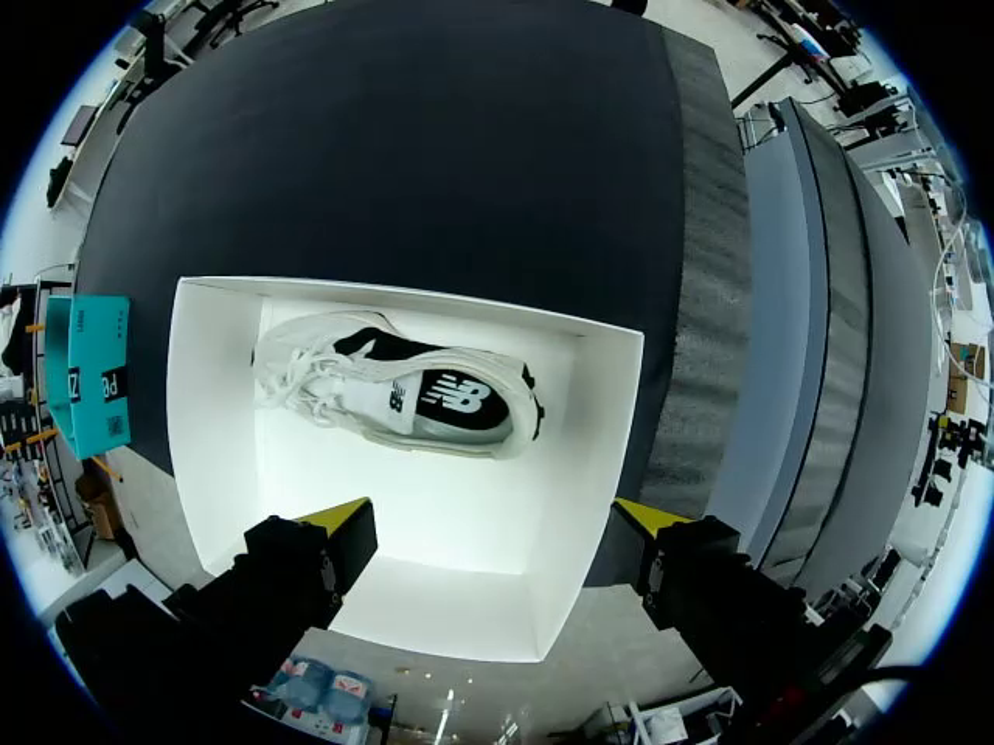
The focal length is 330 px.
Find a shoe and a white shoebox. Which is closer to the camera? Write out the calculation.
Shoe: at (347, 371), depth ≈ 24.3 cm
White shoebox: at (474, 575), depth ≈ 35.0 cm
Compare the depths: 24.3 < 35.0
Answer: shoe
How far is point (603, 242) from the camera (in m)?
0.318
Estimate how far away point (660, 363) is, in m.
0.335
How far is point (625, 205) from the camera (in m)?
0.313
